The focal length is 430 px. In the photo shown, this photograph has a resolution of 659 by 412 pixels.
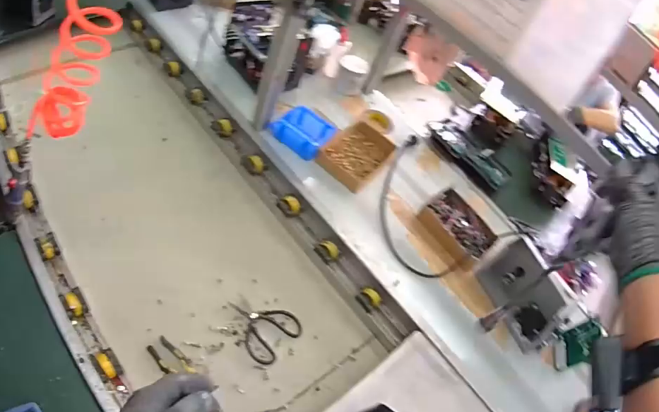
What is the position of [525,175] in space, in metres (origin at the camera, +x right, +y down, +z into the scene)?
(0.690, -0.102, 1.408)

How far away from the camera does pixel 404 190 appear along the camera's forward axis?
117.8 centimetres

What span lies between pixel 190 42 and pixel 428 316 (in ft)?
3.50

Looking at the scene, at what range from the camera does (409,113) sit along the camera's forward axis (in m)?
1.41

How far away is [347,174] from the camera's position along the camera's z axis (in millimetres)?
1089

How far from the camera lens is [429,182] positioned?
122.9 centimetres

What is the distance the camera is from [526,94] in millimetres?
594

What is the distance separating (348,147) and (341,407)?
0.68m

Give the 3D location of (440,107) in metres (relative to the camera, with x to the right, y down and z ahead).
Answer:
(0.427, -0.371, 1.588)

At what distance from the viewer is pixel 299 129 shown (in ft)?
3.60

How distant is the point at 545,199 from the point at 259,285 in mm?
1015

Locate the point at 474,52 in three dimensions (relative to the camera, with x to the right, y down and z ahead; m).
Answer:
(0.231, -0.236, 0.623)

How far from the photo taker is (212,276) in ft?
2.98

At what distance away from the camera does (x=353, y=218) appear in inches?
41.08

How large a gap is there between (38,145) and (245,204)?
1.914 feet

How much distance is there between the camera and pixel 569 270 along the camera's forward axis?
1291 mm
